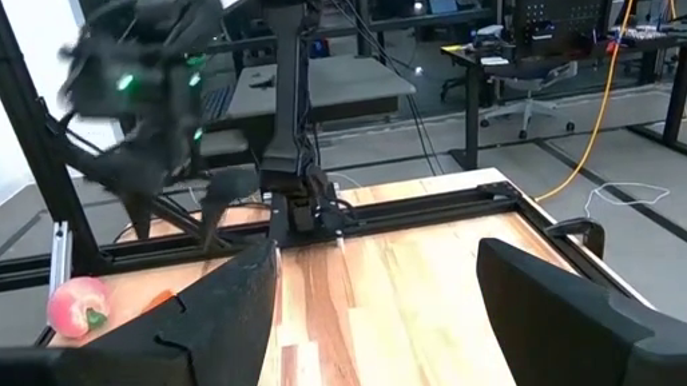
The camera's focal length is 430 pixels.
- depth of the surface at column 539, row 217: 27 inches.
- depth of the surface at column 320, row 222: 29 inches.
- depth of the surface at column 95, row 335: 23 inches.
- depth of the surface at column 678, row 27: 95 inches.
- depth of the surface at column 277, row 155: 26 inches.
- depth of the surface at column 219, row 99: 52 inches.
